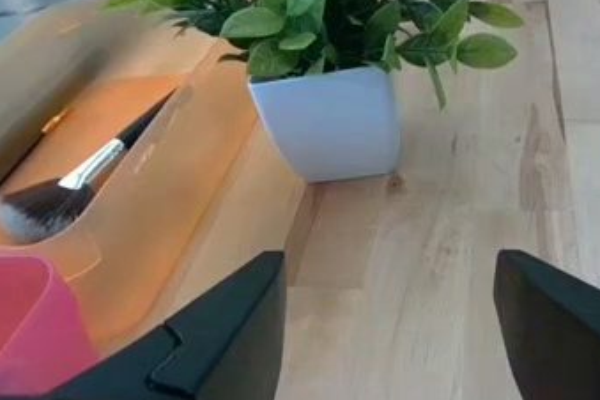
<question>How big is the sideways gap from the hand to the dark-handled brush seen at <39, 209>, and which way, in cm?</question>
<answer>left 17.6</answer>
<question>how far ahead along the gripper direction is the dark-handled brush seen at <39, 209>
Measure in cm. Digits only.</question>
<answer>18.9</answer>
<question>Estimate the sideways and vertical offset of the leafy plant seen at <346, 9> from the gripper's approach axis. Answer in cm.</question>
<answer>left 0.9 / up 3.6</answer>
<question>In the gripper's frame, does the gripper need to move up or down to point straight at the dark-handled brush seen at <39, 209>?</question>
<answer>down</answer>
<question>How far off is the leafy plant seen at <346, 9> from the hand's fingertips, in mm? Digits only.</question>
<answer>169</answer>
